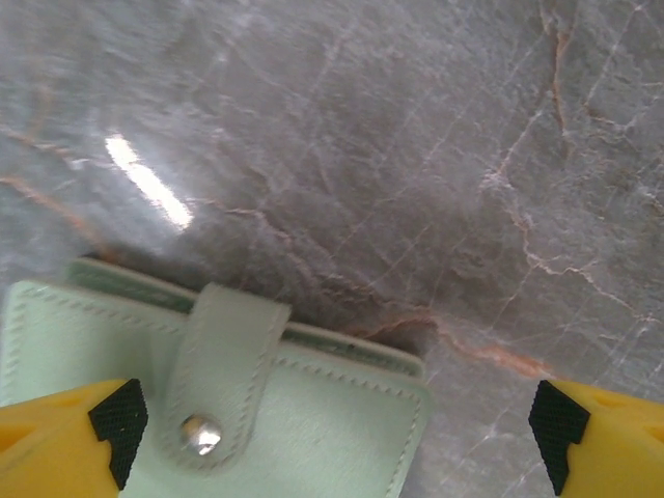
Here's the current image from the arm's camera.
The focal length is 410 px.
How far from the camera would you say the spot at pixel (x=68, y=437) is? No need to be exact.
70 mm.
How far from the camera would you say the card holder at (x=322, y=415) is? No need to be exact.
104 mm.
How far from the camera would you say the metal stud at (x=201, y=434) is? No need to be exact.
102 mm.
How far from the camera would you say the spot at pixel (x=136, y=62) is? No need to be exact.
98 mm.
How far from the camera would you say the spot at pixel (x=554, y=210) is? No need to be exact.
106 mm.
